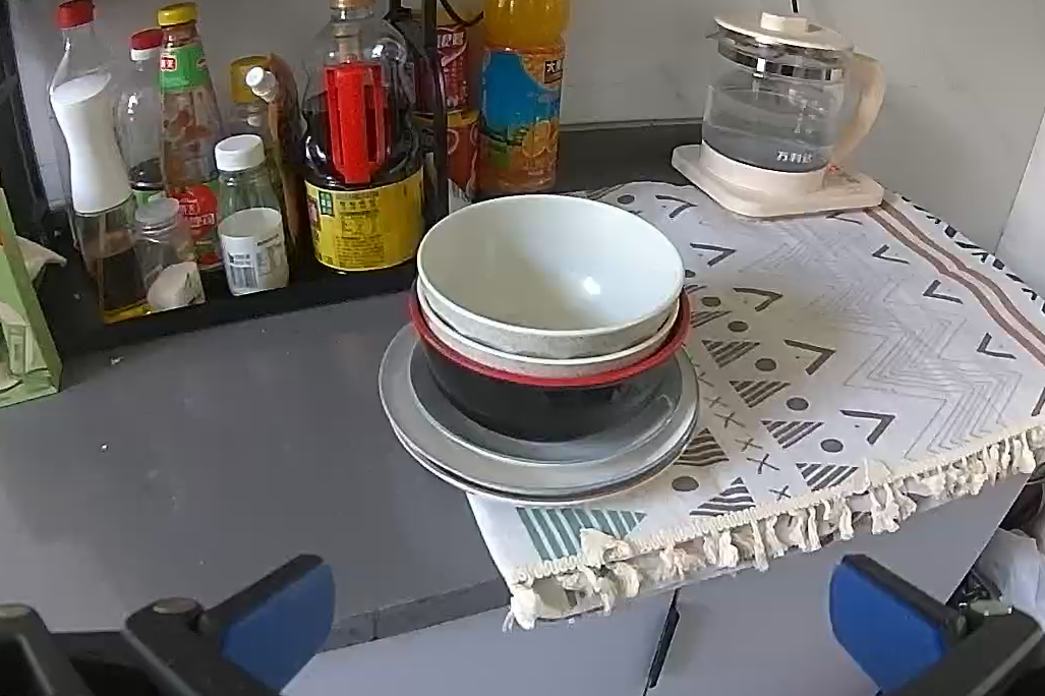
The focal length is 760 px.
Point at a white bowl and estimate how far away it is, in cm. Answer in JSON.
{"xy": [532, 273], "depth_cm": 48.3}
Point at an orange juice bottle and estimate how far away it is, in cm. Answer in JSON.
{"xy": [527, 2], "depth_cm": 62.8}
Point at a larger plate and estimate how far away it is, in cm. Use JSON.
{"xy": [492, 471], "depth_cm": 41.0}
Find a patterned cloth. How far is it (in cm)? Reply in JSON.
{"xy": [877, 365], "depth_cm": 59.0}
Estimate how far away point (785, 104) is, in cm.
70.5
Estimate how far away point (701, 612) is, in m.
0.562
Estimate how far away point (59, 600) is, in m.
0.358
